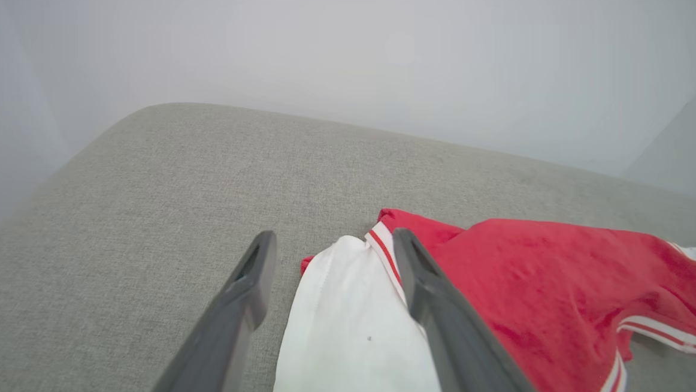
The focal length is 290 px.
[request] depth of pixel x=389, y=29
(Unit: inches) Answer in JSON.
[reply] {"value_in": 20.0}
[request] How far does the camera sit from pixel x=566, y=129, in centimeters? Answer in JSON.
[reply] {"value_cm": 65.6}
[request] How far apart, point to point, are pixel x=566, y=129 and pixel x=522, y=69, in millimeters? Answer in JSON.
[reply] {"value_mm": 201}
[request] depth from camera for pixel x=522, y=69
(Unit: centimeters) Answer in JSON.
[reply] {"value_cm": 56.4}
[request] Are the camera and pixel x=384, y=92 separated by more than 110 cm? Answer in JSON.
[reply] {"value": false}
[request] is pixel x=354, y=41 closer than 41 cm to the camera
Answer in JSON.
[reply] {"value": false}
